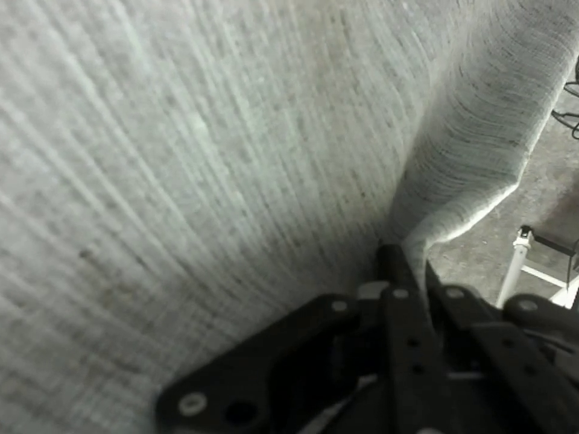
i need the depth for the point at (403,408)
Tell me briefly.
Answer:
Around 75 millimetres.
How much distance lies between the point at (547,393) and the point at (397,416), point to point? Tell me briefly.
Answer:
About 29 millimetres.
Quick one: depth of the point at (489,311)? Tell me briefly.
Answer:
Roughly 118 millimetres.
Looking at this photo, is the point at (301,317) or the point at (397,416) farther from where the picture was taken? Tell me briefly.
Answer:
The point at (301,317) is farther.
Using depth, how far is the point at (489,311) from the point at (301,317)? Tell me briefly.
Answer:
They're about 51 millimetres apart.
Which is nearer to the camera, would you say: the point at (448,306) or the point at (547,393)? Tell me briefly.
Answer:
The point at (547,393), I think.
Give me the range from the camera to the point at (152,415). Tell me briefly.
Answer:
86 millimetres or so.
